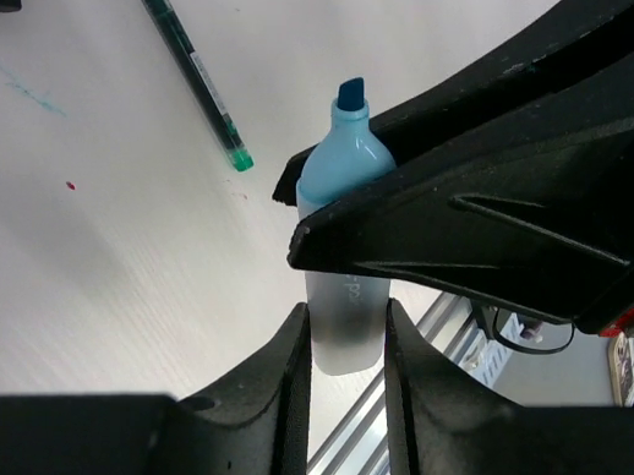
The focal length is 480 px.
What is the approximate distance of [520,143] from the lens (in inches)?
3.56

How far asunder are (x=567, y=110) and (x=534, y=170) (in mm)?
14

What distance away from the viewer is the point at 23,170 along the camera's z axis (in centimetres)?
18.8

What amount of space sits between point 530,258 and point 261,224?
0.17 metres

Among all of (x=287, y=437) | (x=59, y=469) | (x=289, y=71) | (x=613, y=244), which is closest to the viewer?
(x=59, y=469)

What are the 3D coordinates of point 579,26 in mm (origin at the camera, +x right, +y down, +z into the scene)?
(56, -45, 99)

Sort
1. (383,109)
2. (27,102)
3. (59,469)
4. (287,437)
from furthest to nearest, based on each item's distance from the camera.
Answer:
(383,109) → (27,102) → (287,437) → (59,469)

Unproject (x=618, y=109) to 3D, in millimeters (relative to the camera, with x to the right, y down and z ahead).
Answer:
(56, -24, 85)

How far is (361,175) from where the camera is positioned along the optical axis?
9.9cm

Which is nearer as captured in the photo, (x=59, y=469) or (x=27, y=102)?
(x=59, y=469)

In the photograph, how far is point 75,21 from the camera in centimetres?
19.7

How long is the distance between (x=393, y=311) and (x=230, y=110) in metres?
0.16

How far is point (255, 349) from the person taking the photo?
0.26m

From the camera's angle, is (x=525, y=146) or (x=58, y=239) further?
(x=58, y=239)

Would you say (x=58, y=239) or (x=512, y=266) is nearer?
(x=512, y=266)

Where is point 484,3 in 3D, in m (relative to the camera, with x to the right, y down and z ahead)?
(0.145, -0.204, 0.411)

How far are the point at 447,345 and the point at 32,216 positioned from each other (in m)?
0.32

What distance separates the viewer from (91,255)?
0.20 m

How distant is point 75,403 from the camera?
36 mm

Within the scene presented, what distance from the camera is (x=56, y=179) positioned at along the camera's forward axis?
0.641 feet

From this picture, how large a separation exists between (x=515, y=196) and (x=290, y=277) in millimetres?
186

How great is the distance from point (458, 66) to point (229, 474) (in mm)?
393

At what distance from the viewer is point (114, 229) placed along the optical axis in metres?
0.21
